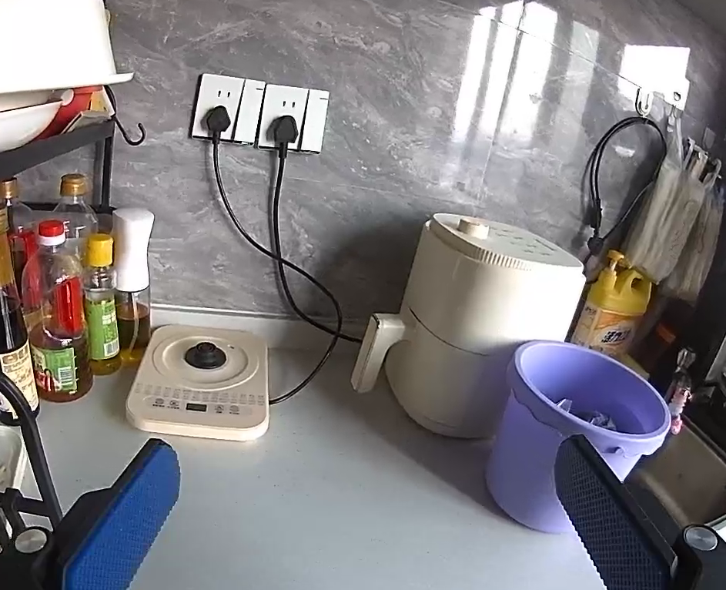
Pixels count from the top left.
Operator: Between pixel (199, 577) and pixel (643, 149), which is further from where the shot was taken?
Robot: pixel (643, 149)
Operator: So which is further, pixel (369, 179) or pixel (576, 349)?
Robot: pixel (369, 179)
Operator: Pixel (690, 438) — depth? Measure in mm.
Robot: around 717 mm
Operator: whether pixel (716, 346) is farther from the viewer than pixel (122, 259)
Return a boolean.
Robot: true
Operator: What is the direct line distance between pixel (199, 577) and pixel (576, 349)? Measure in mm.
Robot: around 489 mm
